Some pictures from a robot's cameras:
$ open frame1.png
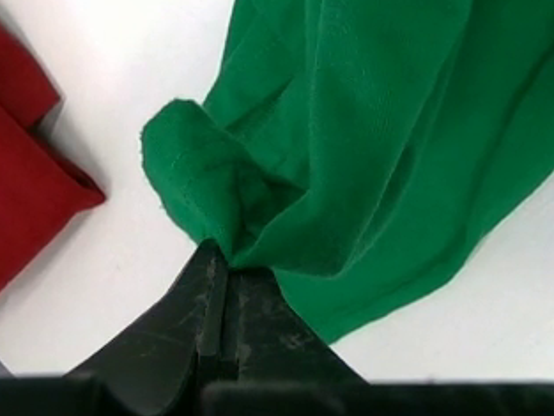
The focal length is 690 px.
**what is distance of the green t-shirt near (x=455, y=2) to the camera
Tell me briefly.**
Close to 0.178 meters.

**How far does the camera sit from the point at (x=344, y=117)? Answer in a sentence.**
The depth is 0.162 meters.

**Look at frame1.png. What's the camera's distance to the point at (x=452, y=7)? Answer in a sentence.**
The depth is 0.178 meters.

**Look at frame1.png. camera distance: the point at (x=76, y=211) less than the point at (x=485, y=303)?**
no

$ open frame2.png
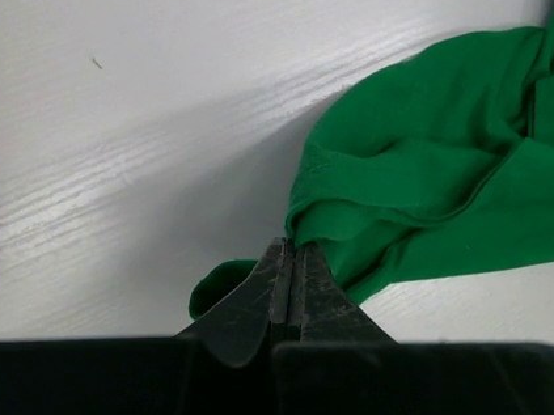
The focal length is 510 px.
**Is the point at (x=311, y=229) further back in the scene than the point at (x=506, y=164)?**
no

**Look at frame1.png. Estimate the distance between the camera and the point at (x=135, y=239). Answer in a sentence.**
The depth is 0.342 meters.

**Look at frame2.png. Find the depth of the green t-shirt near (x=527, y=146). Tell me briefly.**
Roughly 0.277 meters.

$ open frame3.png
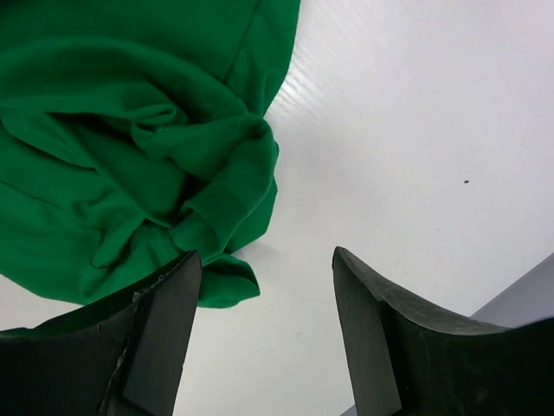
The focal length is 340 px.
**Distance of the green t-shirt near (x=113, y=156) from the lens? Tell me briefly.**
About 0.166 meters from the camera.

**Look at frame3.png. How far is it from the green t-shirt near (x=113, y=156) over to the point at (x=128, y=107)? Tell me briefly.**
Somewhere around 0.029 meters.

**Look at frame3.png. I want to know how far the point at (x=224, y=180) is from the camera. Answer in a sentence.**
Its depth is about 0.181 meters.

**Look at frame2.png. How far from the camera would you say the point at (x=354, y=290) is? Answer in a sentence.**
I'd say 0.278 meters.

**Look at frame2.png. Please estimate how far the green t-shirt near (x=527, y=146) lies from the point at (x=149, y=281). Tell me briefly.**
Best guess: 0.218 meters.

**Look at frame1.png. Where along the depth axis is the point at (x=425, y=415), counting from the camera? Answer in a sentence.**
That's 0.034 meters.

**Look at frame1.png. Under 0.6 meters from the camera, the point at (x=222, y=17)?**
yes

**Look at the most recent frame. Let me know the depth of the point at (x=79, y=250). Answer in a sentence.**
I'd say 0.234 meters.

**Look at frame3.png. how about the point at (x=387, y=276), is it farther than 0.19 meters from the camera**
yes

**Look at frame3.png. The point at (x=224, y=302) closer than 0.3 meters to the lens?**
yes

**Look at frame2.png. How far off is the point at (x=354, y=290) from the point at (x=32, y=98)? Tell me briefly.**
approx 0.188 meters

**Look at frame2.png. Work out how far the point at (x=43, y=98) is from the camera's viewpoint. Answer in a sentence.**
It's roughly 0.253 meters from the lens.

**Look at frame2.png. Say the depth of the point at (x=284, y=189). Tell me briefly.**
About 0.282 meters.

